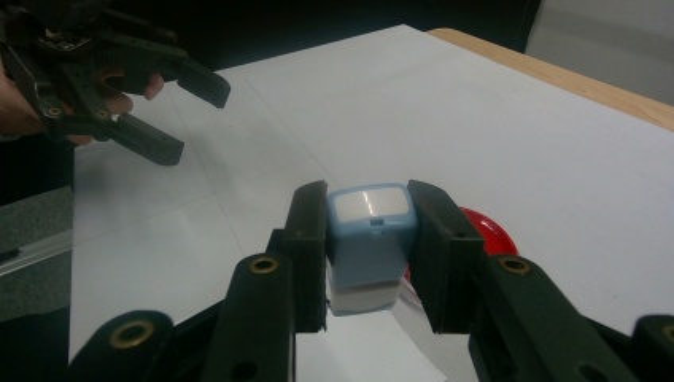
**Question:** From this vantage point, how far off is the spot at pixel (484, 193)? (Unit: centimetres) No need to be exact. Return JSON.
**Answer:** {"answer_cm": 27}

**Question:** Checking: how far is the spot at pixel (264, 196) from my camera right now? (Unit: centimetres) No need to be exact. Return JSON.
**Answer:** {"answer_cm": 28}

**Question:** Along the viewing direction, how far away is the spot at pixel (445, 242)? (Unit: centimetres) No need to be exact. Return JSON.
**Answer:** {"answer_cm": 7}

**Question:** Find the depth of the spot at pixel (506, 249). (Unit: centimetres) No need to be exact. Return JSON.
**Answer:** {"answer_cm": 21}

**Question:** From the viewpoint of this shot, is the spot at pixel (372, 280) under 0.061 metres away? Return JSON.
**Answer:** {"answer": false}

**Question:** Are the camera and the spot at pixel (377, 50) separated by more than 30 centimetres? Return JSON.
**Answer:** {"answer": true}

